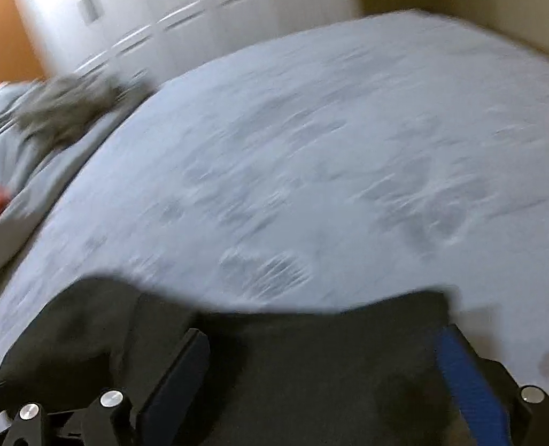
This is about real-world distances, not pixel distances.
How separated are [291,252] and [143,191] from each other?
0.363 meters

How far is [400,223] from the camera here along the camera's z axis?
28.0 centimetres

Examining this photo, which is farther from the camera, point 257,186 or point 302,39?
point 302,39

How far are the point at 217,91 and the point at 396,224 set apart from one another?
2.596 ft

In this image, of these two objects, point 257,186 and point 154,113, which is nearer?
point 257,186

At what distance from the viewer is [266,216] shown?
36.1 centimetres

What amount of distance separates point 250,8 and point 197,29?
15.30 inches

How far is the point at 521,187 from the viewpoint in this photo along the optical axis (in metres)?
0.253

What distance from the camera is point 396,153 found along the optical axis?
0.366 metres

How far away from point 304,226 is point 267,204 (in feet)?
0.230

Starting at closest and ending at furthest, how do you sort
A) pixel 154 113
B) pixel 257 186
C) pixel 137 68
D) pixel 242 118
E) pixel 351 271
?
1. pixel 351 271
2. pixel 257 186
3. pixel 242 118
4. pixel 154 113
5. pixel 137 68

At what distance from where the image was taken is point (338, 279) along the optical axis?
26.1 cm

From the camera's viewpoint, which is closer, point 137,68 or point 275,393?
point 275,393

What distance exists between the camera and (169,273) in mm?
352

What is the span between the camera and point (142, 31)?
1.929 m

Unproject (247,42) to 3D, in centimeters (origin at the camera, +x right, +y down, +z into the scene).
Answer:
(-21.5, -121.7, 198.7)

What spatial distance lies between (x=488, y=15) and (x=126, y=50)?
294.4 centimetres

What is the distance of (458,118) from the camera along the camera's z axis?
38.1cm

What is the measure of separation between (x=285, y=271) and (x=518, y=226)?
0.693 feet

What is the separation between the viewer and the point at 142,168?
653 mm

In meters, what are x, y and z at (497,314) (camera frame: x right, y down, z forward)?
(0.152, 0.062, 0.181)

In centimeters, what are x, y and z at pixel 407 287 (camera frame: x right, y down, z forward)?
(9.9, 4.8, 22.9)

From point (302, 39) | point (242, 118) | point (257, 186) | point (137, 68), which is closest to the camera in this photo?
point (257, 186)
